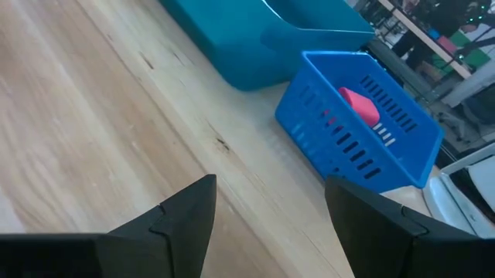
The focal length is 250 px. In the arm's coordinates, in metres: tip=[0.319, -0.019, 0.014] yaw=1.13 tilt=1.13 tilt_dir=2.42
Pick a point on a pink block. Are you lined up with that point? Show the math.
Pink block: pixel (361, 103)
Going straight down, the gripper lands at: (230, 215)
Error right in the image ≈ 0.116 m
Error up in the image ≈ 0.126 m
Image right, in the arm's axes = (cos(yaw), sin(yaw)) = (cos(1.13), sin(1.13)) = (0.427, 0.904)
Image up, in the arm's axes = (-sin(yaw), cos(yaw)) = (-0.904, 0.427)
Move = error right × image right + error up × image up = 0.116 × (0.427, 0.904) + 0.126 × (-0.904, 0.427) = (-0.064, 0.159) m
New position = tip + move = (0.319, -0.019) + (-0.064, 0.159) = (0.255, 0.140) m
Length of the move = √((-0.064)² + 0.159²) = 0.171 m
Lined up (within 0.02 m)? 0.171 ≥ 0.02, so no
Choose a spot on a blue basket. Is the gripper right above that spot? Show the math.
Blue basket: pixel (382, 155)
Going straight down, the gripper lands at: (230, 215)
Error right in the image ≈ 0.073 m
Error up in the image ≈ 0.035 m
Image right, in the arm's axes = (cos(yaw), sin(yaw)) = (cos(1.13), sin(1.13)) = (0.427, 0.904)
Image up, in the arm's axes = (-sin(yaw), cos(yaw)) = (-0.904, 0.427)
Move = error right × image right + error up × image up = 0.073 × (0.427, 0.904) + 0.035 × (-0.904, 0.427) = (0.000, 0.081) m
New position = tip + move = (0.319, -0.019) + (0.000, 0.081) = (0.319, 0.062) m
Length of the move = √(0.000² + 0.081²) = 0.081 m
Lined up (within 0.02 m)? 0.081 ≥ 0.02, so no
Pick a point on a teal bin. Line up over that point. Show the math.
Teal bin: pixel (251, 42)
Going straight down, the gripper lands at: (230, 215)
Error right in the image ≈ -0.010 m (measured parallel to the ground, though from here the point appears right of the landing spot)
Error up in the image ≈ 0.112 m
Image right, in the arm's axes = (cos(yaw), sin(yaw)) = (cos(1.13), sin(1.13)) = (0.427, 0.904)
Image up, in the arm's axes = (-sin(yaw), cos(yaw)) = (-0.904, 0.427)
Move = error right × image right + error up × image up = -0.010 × (0.427, 0.904) + 0.112 × (-0.904, 0.427) = (-0.106, 0.039) m
New position = tip + move = (0.319, -0.019) + (-0.106, 0.039) = (0.213, 0.020) m
Length of the move = √((-0.106)² + 0.039²) = 0.113 m
Lined up before the move (within 0.02 m)? 0.113 ≥ 0.02, so no
